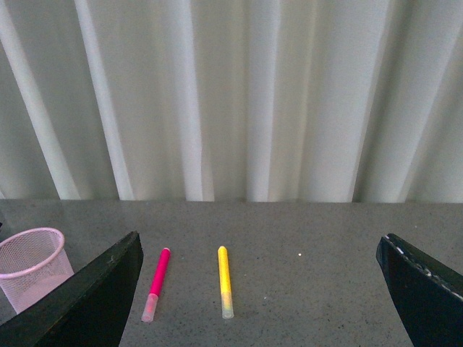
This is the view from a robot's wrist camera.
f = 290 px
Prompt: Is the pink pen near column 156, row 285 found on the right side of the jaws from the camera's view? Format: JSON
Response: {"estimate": false}

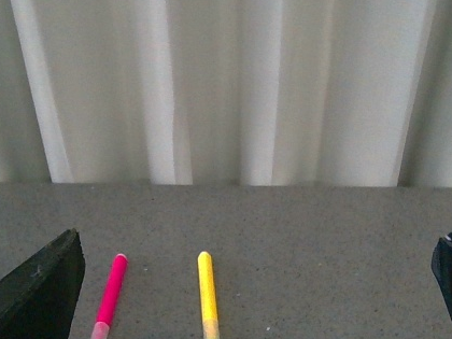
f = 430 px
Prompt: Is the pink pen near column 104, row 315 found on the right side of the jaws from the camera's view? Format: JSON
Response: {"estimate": false}

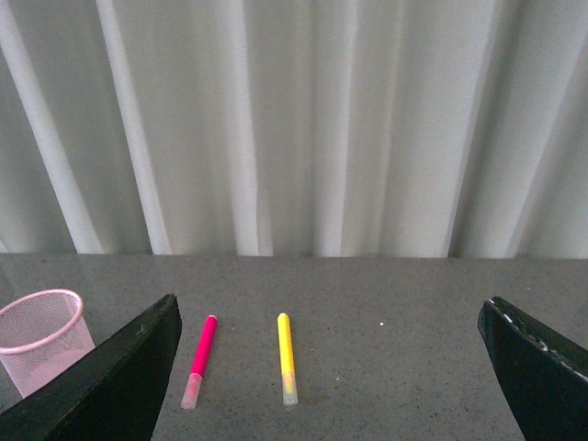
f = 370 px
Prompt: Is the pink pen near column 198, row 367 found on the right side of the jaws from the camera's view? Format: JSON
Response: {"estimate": false}

